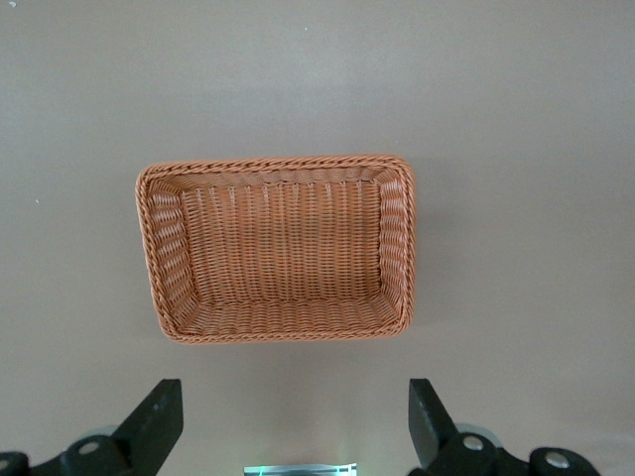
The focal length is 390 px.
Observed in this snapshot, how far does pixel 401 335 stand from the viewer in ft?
1.923

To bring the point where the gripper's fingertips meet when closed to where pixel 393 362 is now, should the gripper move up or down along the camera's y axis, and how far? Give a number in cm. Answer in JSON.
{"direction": "down", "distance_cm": 12.5}

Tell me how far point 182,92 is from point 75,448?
1.570ft

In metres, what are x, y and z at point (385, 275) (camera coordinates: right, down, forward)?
(0.092, 0.047, 0.545)

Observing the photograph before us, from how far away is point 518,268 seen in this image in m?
0.560

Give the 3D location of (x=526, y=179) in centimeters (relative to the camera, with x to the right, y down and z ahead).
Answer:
(28.4, -8.6, 52.7)

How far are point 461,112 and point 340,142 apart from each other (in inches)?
6.44

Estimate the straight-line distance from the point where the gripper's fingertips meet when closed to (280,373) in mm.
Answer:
463

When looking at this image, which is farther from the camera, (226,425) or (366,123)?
(226,425)

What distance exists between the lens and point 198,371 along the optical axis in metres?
0.600

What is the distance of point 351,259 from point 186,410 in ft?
1.202

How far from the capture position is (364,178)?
1.702 feet

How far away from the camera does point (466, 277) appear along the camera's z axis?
563 millimetres

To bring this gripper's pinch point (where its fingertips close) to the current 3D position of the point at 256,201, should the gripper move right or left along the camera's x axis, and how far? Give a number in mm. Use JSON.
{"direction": "left", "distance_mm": 78}

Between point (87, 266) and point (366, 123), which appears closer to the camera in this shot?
point (366, 123)

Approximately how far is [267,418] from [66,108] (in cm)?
53.9

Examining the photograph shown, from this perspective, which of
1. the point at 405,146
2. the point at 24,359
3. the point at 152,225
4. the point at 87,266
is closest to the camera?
the point at 152,225

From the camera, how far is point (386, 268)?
0.542 m

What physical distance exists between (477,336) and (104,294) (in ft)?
1.856

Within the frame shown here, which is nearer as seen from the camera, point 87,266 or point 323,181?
point 323,181

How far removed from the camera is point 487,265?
558 mm

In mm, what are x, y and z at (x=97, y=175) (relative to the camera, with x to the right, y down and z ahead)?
(-305, -92, 522)

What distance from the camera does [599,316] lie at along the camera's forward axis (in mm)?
581

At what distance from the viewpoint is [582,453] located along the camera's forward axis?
645 mm

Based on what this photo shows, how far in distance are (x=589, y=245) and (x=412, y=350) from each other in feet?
0.983

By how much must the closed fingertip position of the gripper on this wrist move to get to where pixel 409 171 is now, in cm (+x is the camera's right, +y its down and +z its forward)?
(11.7, -14.8, 29.8)

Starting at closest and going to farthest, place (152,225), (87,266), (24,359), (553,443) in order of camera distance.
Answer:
1. (152,225)
2. (87,266)
3. (24,359)
4. (553,443)
